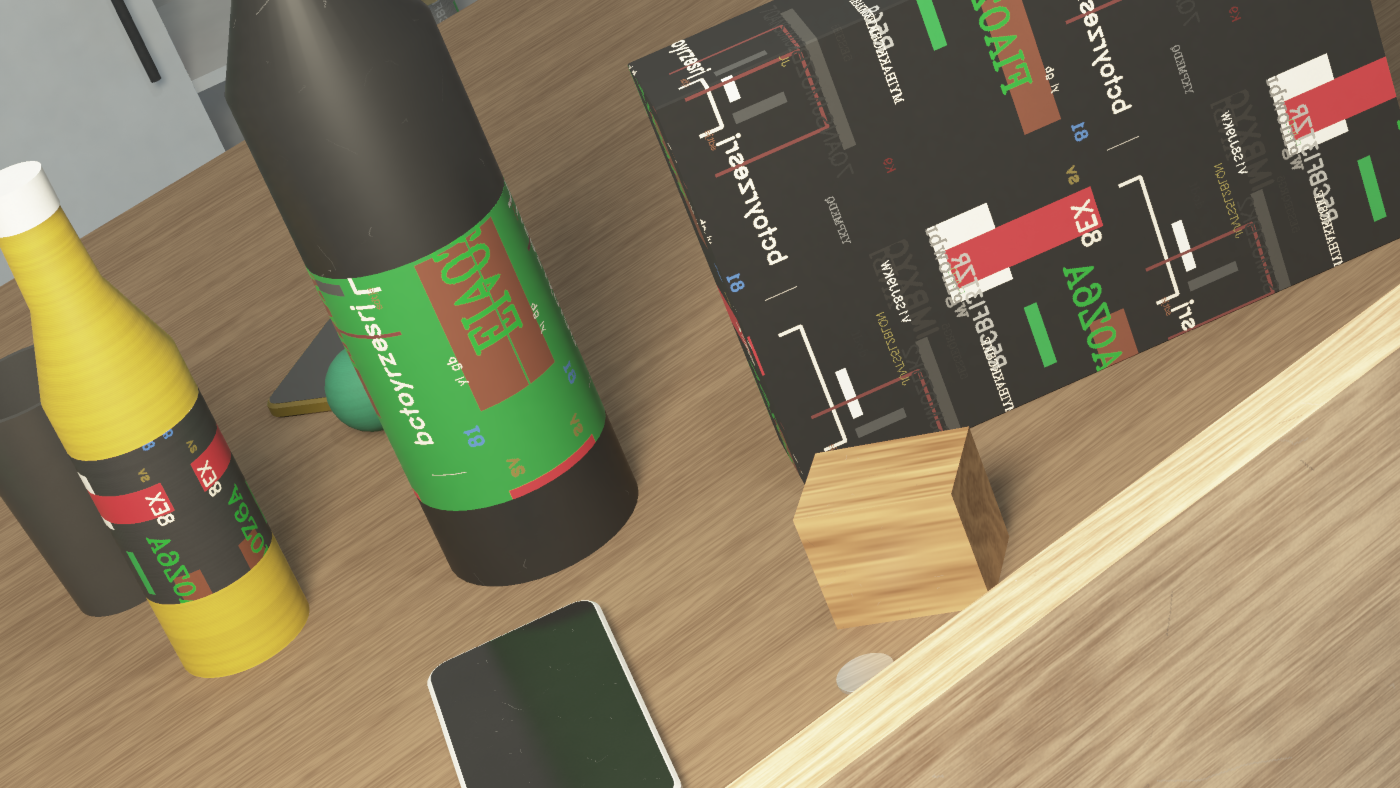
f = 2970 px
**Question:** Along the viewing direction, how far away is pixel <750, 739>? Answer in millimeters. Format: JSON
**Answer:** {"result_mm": 1091}

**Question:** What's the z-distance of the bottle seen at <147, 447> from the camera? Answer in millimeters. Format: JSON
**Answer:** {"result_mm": 1210}

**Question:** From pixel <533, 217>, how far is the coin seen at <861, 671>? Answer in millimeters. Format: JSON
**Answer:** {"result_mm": 515}

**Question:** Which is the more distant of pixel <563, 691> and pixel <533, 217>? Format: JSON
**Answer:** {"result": "pixel <533, 217>"}

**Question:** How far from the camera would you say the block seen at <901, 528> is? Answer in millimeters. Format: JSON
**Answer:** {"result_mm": 1098}

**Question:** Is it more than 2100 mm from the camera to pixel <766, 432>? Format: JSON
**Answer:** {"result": false}

